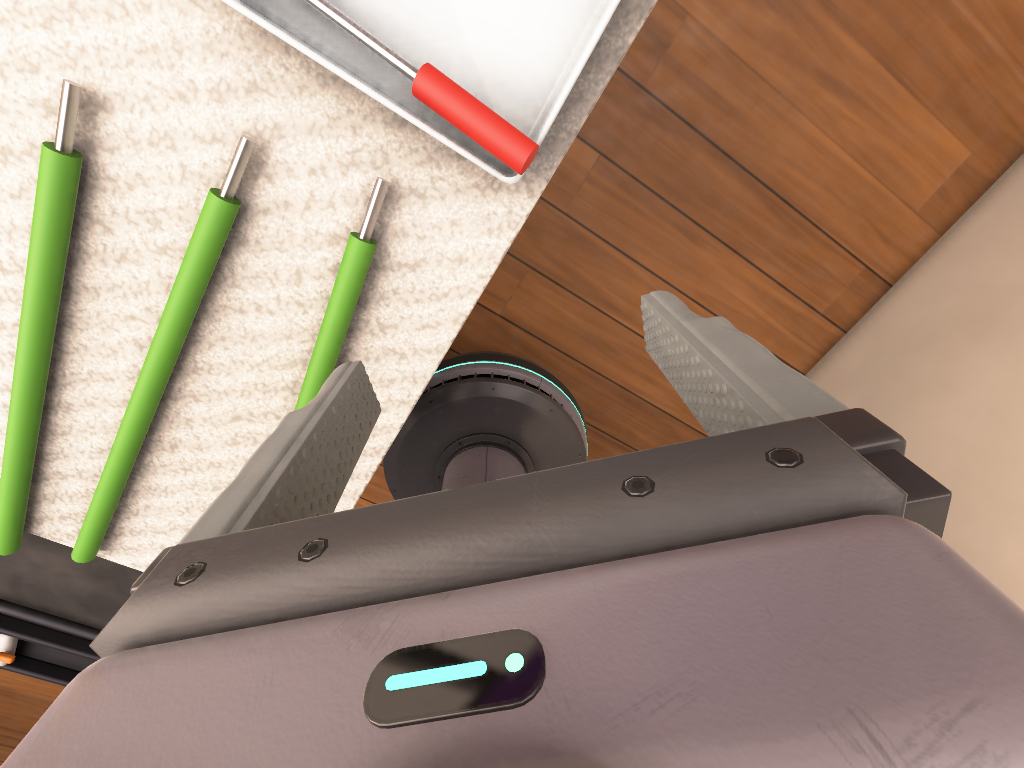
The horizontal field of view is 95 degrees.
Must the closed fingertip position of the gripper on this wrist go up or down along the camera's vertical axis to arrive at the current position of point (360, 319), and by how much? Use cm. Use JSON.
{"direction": "up", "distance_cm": 3.1}

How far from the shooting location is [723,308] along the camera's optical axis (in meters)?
1.066

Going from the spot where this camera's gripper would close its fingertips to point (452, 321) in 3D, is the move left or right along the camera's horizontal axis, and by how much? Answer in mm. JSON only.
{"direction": "left", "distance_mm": 36}

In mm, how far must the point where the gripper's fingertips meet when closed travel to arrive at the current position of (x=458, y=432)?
712

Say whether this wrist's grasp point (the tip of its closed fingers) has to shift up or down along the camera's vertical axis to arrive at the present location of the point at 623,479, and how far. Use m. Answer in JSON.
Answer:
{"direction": "down", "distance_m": 0.026}

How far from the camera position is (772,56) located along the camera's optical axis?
85.2 centimetres

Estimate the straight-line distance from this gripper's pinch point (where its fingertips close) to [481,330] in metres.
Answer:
0.902

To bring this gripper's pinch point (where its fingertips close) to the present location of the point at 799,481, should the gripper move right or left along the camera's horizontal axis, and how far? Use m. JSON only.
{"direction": "right", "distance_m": 0.041}

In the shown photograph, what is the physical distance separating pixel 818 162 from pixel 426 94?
101.8cm

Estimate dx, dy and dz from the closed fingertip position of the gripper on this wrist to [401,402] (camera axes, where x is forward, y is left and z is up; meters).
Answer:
(0.146, 0.076, -0.024)

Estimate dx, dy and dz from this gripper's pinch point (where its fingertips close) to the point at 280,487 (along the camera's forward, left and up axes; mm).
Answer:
(-70, 54, -37)

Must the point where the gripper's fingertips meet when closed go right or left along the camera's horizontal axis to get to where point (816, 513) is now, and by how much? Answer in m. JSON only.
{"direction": "right", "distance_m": 0.040}

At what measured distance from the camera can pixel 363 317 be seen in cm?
30.3

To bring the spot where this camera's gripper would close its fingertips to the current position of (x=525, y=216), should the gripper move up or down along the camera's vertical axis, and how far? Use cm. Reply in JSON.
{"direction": "up", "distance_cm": 8.8}

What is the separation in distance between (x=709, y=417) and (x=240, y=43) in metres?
0.287

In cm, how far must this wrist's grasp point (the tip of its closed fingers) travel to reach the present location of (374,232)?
14.7

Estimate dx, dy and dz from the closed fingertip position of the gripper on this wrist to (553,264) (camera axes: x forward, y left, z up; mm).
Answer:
(828, -93, 249)

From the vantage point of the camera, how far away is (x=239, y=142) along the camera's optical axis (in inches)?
9.74

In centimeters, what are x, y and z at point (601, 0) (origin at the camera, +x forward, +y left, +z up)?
(23.0, -4.4, 18.9)

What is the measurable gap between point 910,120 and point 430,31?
110.5 cm
